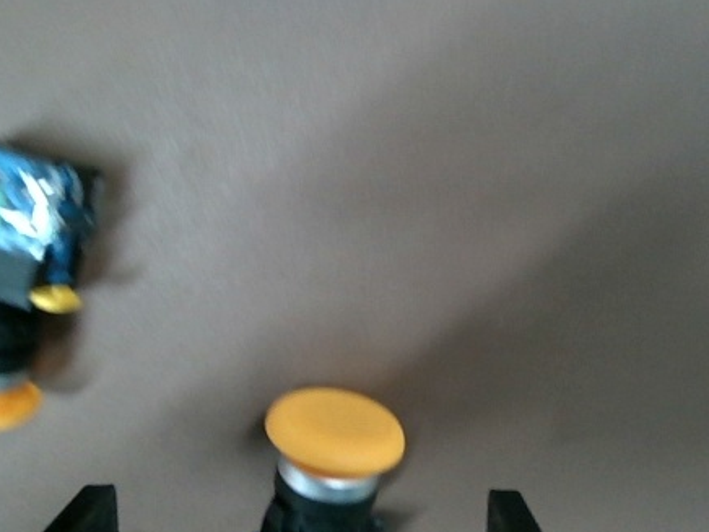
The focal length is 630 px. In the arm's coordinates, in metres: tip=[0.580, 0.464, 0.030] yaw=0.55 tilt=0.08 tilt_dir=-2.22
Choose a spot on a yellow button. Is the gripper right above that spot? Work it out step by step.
Yellow button: at (335, 433)
Spot straight below the gripper: (310, 491)
Error right in the picture ≈ 0.006 m
Error up in the picture ≈ 0.014 m
Picture right, in the arm's axes = (cos(yaw), sin(yaw)) = (cos(0.55), sin(0.55)) = (0.853, 0.523)
Picture up, in the arm's axes = (-sin(yaw), cos(yaw)) = (-0.523, 0.853)
Move = error right × picture right + error up × picture up = 0.006 × (0.853, 0.523) + 0.014 × (-0.523, 0.853) = (-0.002, 0.015) m
New position = tip + move = (0.580, 0.464) + (-0.002, 0.015) = (0.578, 0.479) m
Length of the move = √((-0.002)² + 0.015²) = 0.015 m
Lined up (within 0.02 m)? 0.015 < 0.02, so yes
